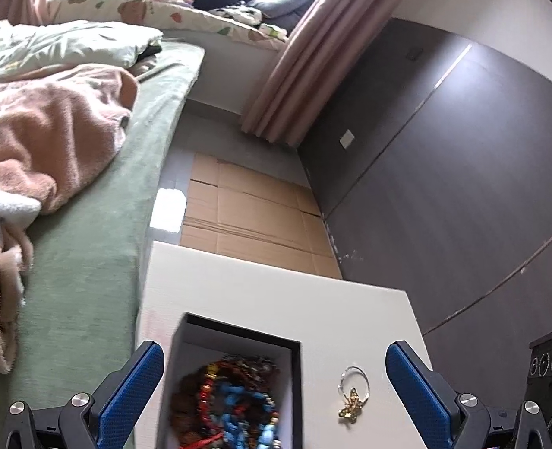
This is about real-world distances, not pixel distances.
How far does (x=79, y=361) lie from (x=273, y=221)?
1.030 metres

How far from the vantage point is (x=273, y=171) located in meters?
1.469

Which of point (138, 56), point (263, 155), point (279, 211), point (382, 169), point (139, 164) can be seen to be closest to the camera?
point (139, 164)

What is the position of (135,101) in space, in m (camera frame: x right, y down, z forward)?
(-0.276, -0.258, 0.439)

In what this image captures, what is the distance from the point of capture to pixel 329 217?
4.319 feet

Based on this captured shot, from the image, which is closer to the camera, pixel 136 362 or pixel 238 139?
pixel 136 362

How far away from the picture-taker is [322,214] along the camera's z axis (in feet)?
4.528

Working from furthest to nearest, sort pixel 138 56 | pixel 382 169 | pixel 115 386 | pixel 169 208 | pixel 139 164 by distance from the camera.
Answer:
1. pixel 382 169
2. pixel 169 208
3. pixel 138 56
4. pixel 139 164
5. pixel 115 386

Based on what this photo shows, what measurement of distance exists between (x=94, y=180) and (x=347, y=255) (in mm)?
1026

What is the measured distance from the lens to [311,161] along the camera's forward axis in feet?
5.277

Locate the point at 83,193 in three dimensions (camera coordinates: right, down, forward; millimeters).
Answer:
(-238, -48, 269)

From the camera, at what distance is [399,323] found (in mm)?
387

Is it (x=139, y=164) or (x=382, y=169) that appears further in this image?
(x=382, y=169)

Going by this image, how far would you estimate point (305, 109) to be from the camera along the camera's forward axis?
1.517m

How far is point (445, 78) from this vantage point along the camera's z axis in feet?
2.656

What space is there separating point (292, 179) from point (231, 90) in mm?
675

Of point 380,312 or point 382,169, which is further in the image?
point 382,169

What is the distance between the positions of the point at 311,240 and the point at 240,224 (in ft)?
1.123

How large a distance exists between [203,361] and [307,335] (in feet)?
0.436

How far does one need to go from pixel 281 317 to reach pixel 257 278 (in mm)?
56

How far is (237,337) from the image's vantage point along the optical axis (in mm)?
203

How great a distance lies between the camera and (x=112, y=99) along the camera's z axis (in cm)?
37.6

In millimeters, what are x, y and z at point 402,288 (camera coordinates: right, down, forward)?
(442, 208, 832)
